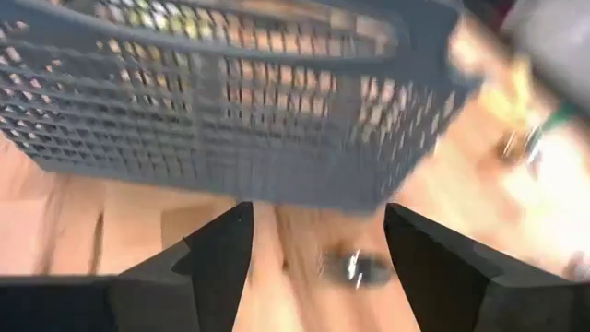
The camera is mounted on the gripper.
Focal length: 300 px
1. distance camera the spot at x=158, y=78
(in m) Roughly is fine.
approx. 0.16 meters
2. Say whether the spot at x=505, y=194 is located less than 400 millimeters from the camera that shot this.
yes
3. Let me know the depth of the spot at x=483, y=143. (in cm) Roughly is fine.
approx. 34 centimeters
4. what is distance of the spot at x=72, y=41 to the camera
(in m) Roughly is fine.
approx. 0.15 meters
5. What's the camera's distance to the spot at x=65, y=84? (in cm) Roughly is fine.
approx. 17 centimeters
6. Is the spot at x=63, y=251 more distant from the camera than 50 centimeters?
no
